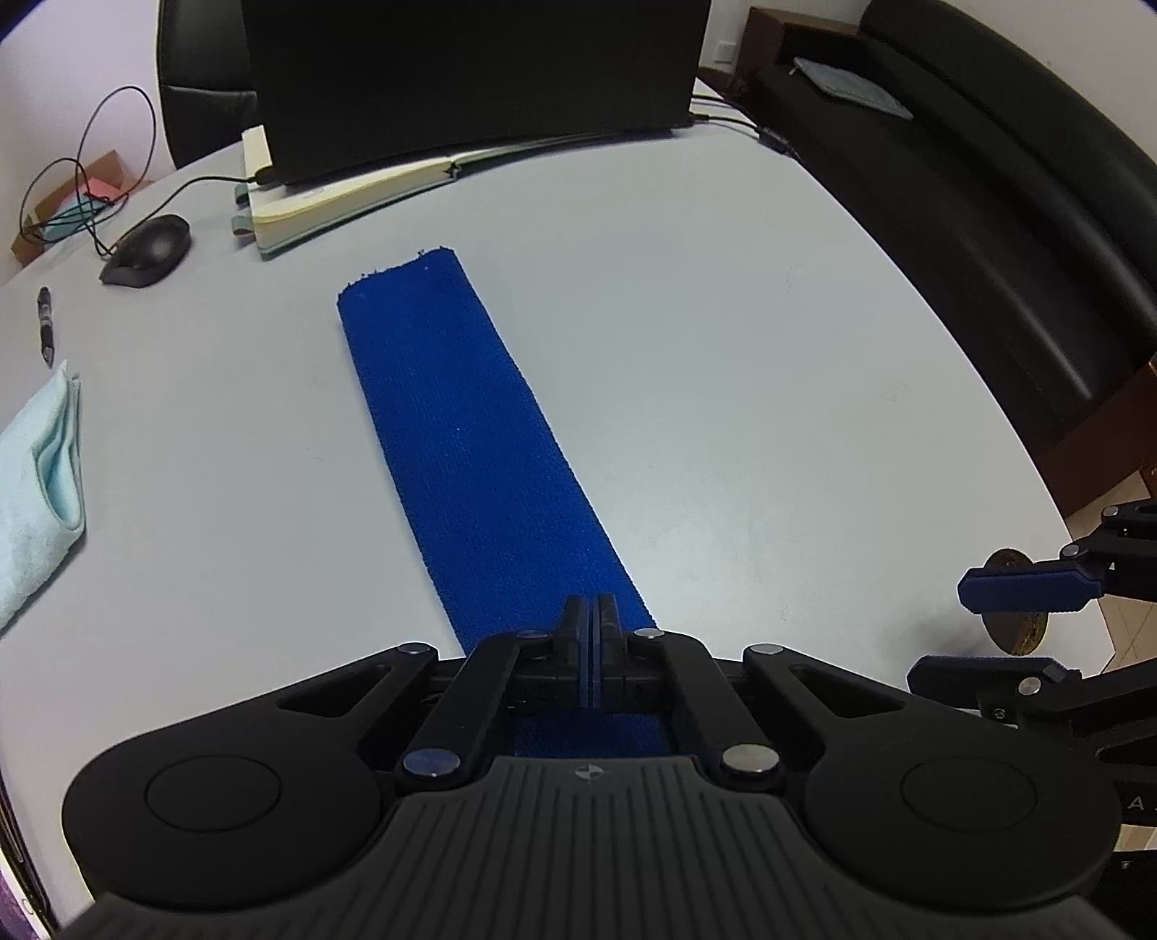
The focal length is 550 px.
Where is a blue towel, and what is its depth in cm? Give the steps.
Position in the image: (471, 442)
Endpoints: (402, 503), (549, 429)
Size in the image = sqrt((549 - 402)^2 + (503 - 429)^2) = 165 px
Real size: about 6.9 cm
Depth = focal length * real size / size in the image = 550 * 6.9 / 165 = 23.0 cm
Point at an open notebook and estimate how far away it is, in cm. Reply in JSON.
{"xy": [362, 196], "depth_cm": 30.6}
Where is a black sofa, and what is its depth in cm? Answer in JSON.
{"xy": [1013, 218], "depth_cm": 111.9}
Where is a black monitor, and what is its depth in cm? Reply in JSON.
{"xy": [471, 73], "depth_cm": 27.5}
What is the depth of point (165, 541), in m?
0.21
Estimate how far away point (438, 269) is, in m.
0.27
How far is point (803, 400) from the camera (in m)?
0.27
